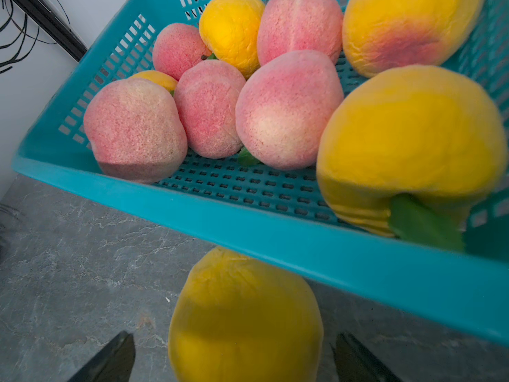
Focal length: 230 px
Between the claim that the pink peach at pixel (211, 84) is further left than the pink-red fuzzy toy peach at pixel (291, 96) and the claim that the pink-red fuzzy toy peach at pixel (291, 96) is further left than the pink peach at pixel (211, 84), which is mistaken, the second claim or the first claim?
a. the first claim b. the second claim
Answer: b
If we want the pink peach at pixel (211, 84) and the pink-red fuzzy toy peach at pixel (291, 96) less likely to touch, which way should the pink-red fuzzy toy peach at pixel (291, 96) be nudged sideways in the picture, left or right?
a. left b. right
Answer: b
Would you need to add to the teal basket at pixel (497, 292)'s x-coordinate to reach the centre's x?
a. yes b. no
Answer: b
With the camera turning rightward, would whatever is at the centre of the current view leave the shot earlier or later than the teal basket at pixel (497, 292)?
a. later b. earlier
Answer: b
